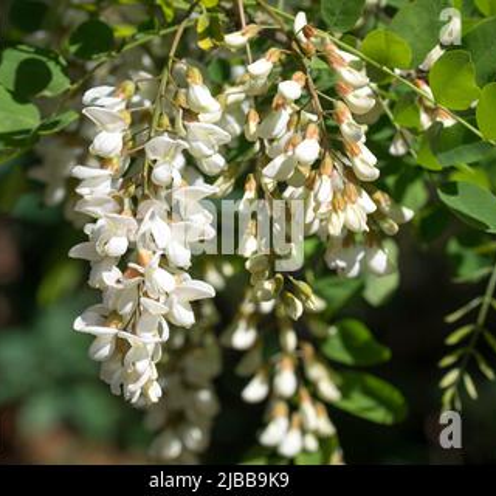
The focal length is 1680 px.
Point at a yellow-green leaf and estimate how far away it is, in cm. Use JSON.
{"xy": [454, 79], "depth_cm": 63.9}
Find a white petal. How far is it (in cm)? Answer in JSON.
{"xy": [106, 118], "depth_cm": 63.2}
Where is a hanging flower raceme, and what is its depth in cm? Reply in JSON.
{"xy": [144, 230], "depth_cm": 60.6}
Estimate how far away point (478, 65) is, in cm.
65.7
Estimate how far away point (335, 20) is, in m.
0.656
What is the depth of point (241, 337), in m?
0.771
